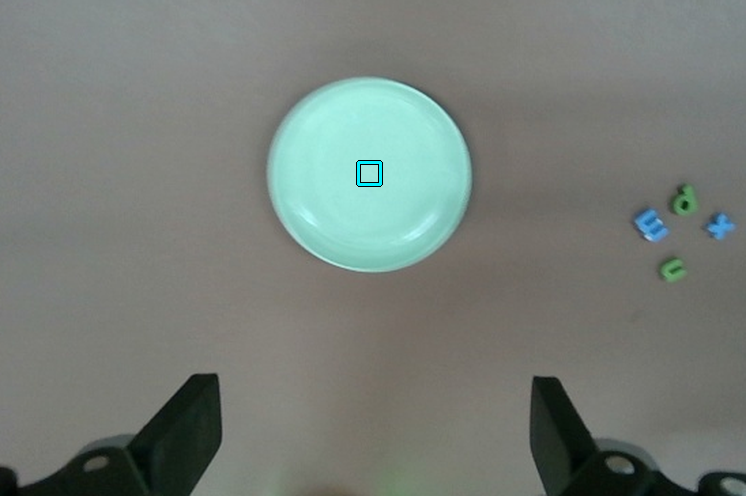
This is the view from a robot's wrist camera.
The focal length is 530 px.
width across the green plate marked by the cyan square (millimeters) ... 205
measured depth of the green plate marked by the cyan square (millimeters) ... 553
